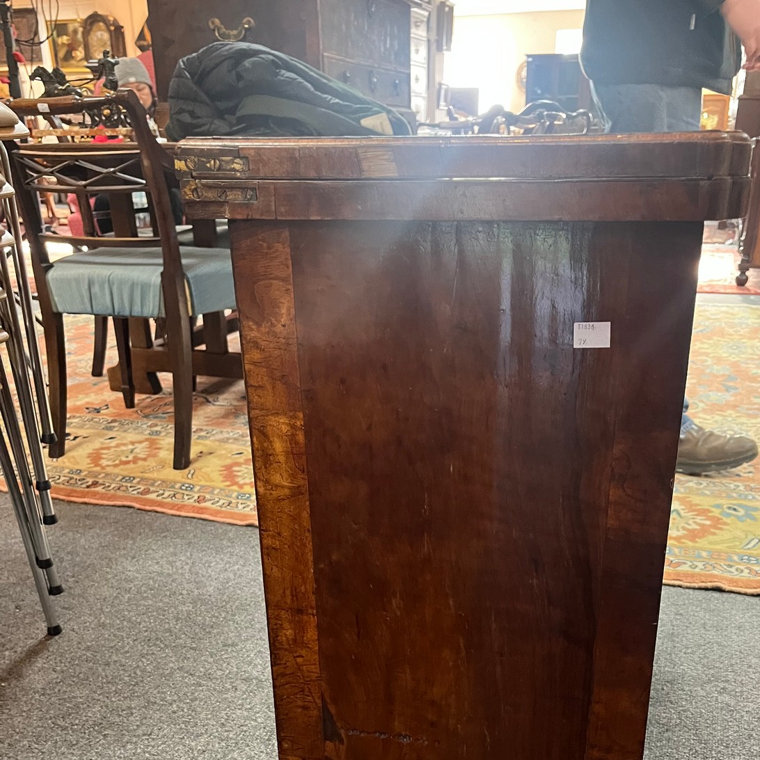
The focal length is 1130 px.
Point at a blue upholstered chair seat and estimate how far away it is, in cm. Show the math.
Location: (137, 281)
Edges: (47, 283), (232, 278)
Apparent size = √((232 - 47)² + (283 - 278)²) = 185 px
Actual size ≈ 48.5 cm
Depth = focal length × actual size / apparent size = 1130 × 48.5 / 185 = 296.2 cm
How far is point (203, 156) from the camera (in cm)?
144.9
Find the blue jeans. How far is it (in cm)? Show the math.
Location: (648, 119)
Edges: (644, 85), (692, 426)
Apparent size = √((692 - 644)² + (426 - 85)²) = 344 px
Actual size ≈ 73.8 cm
Depth = focal length × actual size / apparent size = 1130 × 73.8 / 344 = 242.4 cm
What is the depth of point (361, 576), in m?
1.57
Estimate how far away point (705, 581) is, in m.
2.47
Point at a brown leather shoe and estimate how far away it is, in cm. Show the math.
Location: (712, 452)
Edges: (678, 452), (756, 450)
Apparent size = √((756 - 678)² + (452 - 450)²) = 78 px
Actual size ≈ 20.1 cm
Depth = focal length × actual size / apparent size = 1130 × 20.1 / 78 = 291.2 cm
